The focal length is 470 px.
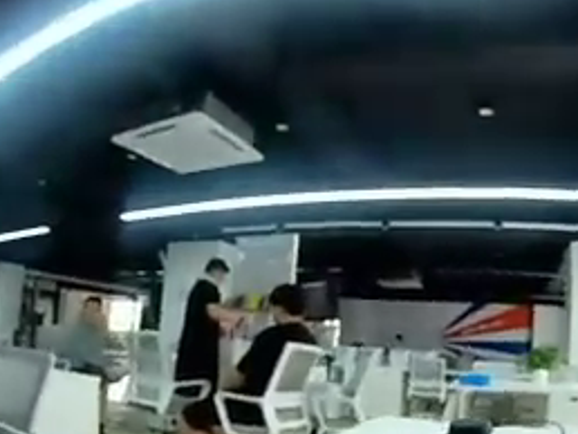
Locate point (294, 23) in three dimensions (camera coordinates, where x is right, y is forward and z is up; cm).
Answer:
(2.0, 251.6, 110.1)

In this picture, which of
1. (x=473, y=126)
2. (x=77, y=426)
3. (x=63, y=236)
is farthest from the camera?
(x=63, y=236)

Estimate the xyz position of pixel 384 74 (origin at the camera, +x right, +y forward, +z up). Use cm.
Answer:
(57.8, 287.1, 91.8)

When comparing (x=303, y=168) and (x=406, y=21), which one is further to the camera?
(x=303, y=168)

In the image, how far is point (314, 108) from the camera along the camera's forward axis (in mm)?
3323

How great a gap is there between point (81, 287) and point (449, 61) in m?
4.497

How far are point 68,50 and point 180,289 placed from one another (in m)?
2.944

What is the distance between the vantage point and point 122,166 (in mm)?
4245

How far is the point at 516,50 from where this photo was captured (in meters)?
2.407

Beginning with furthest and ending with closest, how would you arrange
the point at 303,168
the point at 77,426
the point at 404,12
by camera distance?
the point at 303,168 > the point at 404,12 > the point at 77,426

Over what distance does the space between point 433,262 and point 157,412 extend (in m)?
3.314

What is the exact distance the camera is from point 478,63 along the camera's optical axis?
260.4 cm

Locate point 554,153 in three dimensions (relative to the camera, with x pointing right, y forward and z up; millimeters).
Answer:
(2062, 3334, 605)

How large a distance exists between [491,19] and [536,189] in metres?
2.016

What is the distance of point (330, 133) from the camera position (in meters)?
3.620

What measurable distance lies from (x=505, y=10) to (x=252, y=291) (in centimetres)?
354.5

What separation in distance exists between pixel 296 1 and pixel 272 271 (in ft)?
9.778

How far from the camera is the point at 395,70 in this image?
2822 millimetres

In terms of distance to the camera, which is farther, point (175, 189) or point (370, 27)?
point (175, 189)

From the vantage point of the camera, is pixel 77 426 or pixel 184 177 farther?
pixel 184 177

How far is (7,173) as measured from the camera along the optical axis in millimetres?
4210

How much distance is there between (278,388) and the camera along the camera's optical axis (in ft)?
8.206

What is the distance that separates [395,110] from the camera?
3.229 metres
